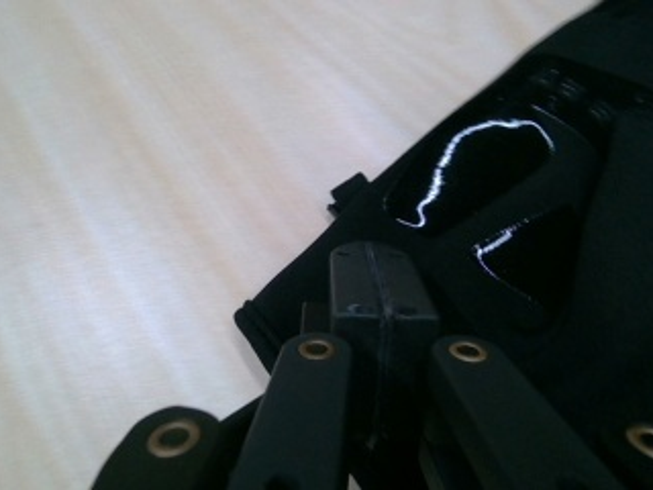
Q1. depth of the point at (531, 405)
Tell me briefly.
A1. Somewhere near 2.3 inches.

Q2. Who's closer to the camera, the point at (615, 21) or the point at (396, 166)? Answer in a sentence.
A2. The point at (396, 166) is nearer.

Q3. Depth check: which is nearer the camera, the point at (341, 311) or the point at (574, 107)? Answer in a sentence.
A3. The point at (341, 311) sits closer.

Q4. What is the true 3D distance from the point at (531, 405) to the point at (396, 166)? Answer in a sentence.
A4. It's about 2.7 inches.

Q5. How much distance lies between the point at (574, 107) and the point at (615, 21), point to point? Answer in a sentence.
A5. That's roughly 1.5 inches.

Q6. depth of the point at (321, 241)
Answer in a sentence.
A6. It's about 4.2 inches away.

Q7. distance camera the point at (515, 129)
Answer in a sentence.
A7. It's 4.5 inches away.

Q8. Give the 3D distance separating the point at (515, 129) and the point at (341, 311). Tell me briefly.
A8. Just about 2.9 inches.

